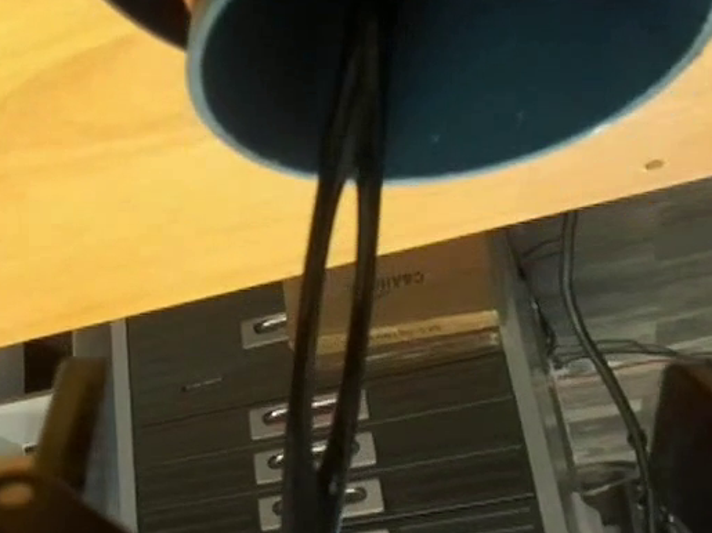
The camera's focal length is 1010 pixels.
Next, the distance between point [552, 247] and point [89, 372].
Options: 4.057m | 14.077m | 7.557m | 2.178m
2.178m
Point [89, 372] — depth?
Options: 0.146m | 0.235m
0.146m
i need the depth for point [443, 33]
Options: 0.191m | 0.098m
0.191m
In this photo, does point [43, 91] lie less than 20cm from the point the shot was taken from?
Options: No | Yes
No
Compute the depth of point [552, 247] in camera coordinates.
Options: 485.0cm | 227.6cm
227.6cm
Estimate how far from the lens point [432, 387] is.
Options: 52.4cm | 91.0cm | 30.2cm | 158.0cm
158.0cm
